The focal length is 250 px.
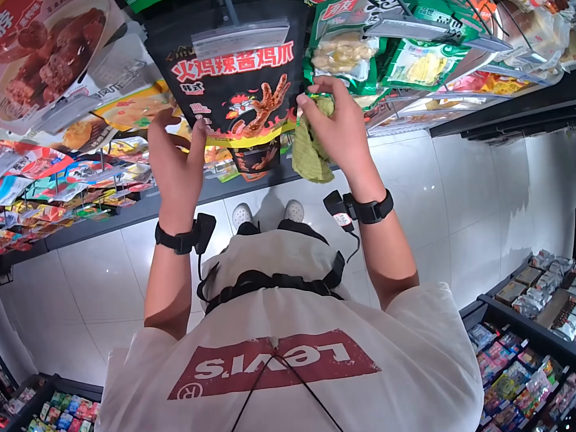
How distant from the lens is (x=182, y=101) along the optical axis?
1.010 feet

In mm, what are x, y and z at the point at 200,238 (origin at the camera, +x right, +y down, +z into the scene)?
(-148, 39, 402)

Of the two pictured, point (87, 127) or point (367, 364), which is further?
point (87, 127)

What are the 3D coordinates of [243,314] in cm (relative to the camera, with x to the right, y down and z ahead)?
(-6.0, 13.9, 32.7)

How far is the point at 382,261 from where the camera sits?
0.382 metres

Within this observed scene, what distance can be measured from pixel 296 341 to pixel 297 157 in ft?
0.953

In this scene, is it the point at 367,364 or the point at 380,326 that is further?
the point at 380,326

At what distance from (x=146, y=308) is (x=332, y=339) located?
326mm

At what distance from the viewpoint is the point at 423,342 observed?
0.801 ft

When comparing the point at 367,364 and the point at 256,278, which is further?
the point at 256,278

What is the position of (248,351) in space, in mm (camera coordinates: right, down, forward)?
(-42, 152, 246)

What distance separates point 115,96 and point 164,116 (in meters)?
0.090

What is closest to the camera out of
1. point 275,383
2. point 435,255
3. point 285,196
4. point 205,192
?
point 275,383

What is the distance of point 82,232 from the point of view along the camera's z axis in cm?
128.2

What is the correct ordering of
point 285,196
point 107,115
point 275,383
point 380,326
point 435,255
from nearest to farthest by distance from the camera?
point 275,383 → point 380,326 → point 107,115 → point 285,196 → point 435,255

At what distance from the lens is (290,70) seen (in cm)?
29.8

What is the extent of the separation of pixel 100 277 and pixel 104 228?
422 millimetres

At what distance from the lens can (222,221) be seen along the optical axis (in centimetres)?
151.4

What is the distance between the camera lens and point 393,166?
1723 millimetres

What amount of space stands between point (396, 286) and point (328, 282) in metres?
0.134

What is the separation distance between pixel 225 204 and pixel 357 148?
1.282 m

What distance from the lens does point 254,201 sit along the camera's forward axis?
150.0 centimetres

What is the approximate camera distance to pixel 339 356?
22.9 cm
